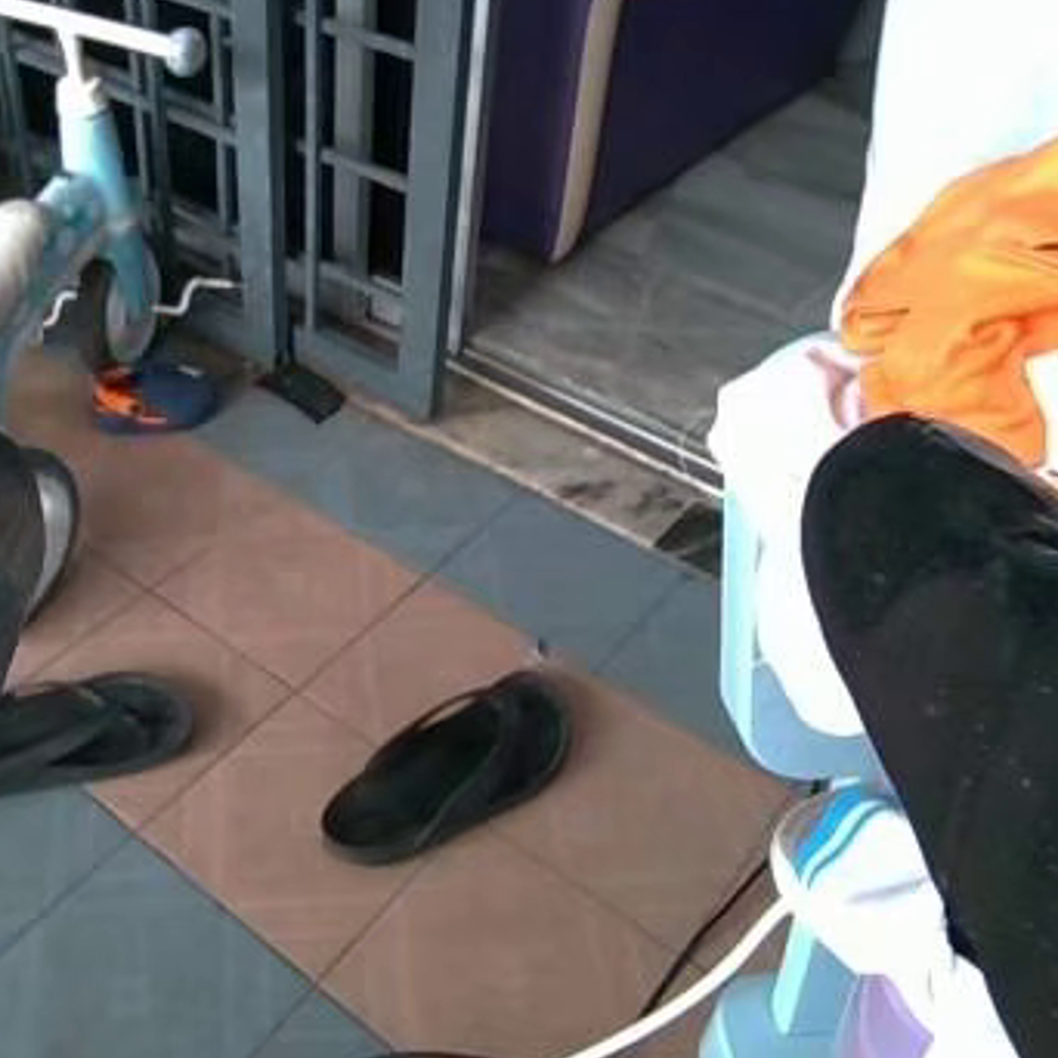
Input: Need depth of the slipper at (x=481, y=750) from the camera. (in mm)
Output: 989 mm.
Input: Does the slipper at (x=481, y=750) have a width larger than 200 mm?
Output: No.
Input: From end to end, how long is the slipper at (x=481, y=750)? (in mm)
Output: 219 mm.
